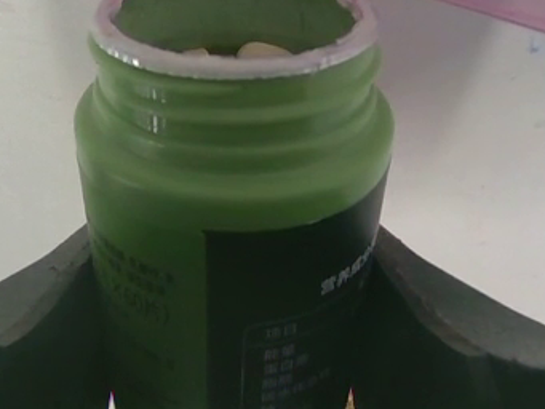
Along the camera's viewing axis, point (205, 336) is 9.5 cm out.
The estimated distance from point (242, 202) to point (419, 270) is 3.6 cm.
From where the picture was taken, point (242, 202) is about 8.1 cm away.
